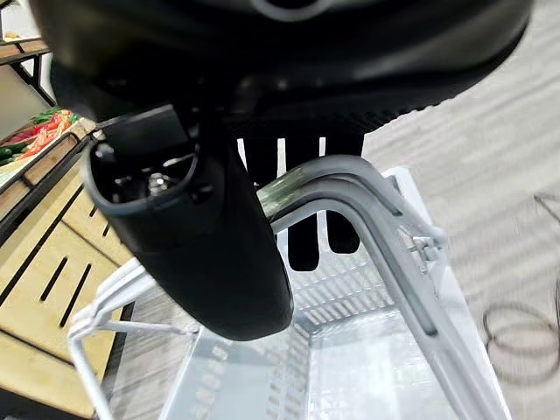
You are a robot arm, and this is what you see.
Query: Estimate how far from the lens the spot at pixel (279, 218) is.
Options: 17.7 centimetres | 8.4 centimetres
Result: 8.4 centimetres
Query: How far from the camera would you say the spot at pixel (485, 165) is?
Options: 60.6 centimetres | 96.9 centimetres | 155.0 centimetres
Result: 96.9 centimetres
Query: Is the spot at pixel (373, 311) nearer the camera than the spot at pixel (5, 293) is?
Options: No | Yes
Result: Yes
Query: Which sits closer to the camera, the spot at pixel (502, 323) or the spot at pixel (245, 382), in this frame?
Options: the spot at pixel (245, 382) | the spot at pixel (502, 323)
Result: the spot at pixel (245, 382)
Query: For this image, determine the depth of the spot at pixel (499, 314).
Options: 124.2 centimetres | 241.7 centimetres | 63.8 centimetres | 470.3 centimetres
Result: 63.8 centimetres
